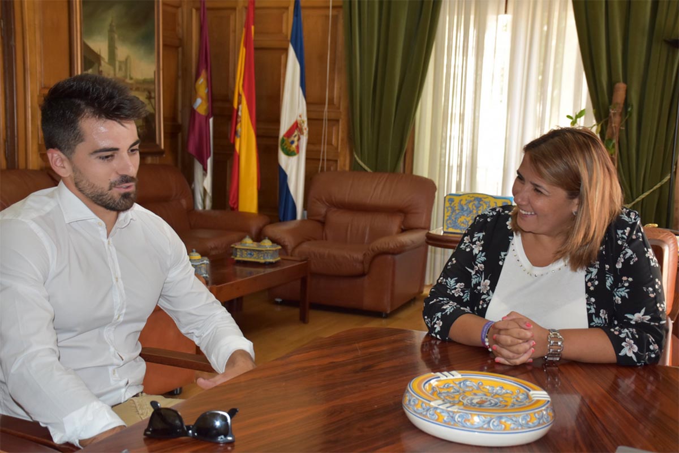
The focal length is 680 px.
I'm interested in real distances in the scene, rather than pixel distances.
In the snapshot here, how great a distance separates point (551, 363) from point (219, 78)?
5.63 metres

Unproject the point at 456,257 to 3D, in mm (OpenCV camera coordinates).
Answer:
(345, 92, 1989)

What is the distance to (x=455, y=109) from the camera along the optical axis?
232 inches

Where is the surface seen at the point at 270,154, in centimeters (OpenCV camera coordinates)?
(-66, -69, 652)

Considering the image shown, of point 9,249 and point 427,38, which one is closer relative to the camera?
point 9,249

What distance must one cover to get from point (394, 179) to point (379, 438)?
458 cm

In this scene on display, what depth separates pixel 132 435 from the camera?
1.11m

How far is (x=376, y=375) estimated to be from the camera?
143cm

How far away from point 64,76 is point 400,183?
2.71 meters

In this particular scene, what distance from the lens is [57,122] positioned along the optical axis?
174 cm

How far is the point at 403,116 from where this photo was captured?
5.96 metres

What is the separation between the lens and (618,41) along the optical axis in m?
5.21

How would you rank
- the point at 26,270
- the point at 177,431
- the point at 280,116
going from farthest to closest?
1. the point at 280,116
2. the point at 26,270
3. the point at 177,431

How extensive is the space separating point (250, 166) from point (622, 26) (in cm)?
321

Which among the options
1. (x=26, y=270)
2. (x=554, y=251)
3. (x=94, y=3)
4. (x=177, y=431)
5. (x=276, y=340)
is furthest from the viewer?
(x=94, y=3)

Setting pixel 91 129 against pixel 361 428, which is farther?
pixel 91 129

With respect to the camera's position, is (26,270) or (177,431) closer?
(177,431)

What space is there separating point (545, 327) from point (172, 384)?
6.73ft

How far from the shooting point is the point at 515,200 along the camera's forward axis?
1966 mm

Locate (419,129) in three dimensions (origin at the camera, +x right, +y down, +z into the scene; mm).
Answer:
(715, -867, 6055)

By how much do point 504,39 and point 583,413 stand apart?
16.1ft

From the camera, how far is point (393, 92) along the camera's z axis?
19.5ft

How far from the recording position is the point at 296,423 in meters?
1.17
